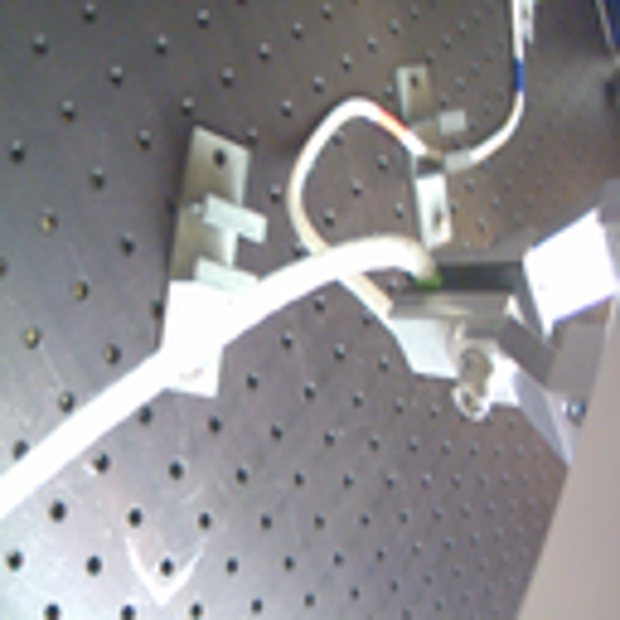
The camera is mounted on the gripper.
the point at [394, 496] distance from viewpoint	0.310 meters
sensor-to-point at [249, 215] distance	0.212 meters
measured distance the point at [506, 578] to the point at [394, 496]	0.166 meters
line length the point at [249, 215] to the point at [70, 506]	0.119 meters
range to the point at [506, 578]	0.397 meters
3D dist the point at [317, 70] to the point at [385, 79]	0.053 meters
